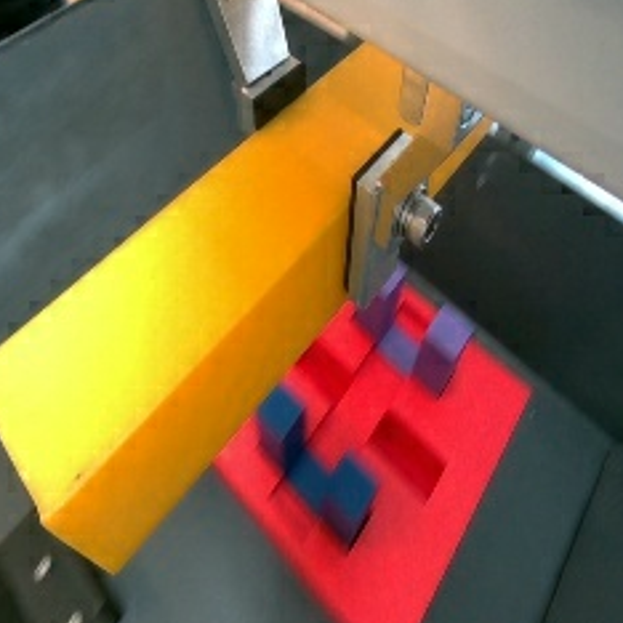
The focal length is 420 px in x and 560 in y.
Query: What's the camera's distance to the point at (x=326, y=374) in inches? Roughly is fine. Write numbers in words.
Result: Seventeen inches
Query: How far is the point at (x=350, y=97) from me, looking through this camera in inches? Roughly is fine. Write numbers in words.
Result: Six inches
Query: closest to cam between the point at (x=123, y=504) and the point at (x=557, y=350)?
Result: The point at (x=123, y=504)
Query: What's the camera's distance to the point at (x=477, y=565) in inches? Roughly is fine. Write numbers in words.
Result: Fifteen inches
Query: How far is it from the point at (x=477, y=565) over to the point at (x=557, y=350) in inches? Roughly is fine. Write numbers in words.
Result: Seven inches
